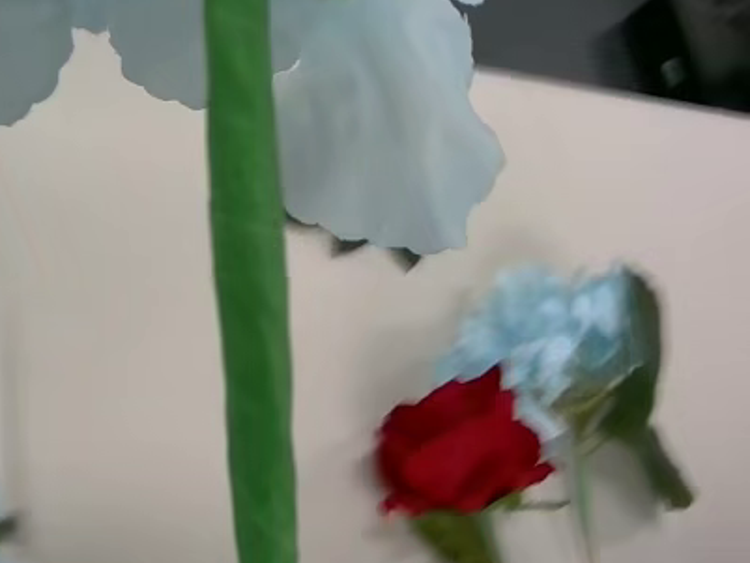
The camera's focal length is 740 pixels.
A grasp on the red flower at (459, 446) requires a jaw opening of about 76 millimeters.
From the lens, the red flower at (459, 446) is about 336 millimeters away.
